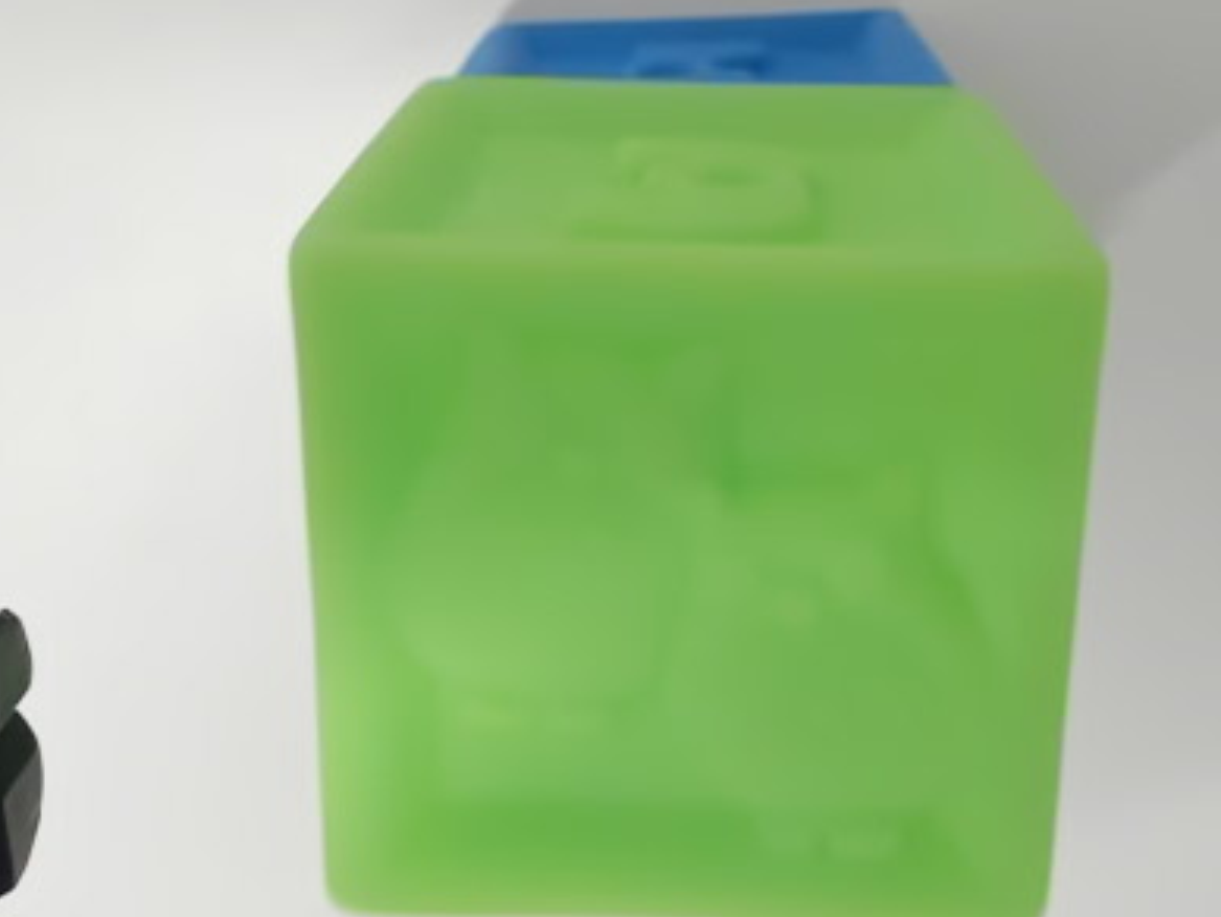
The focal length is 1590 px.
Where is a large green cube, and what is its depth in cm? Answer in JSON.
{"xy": [704, 381], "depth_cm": 11.0}
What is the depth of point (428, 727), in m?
0.117
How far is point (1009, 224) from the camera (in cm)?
11.6
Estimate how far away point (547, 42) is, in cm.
19.5
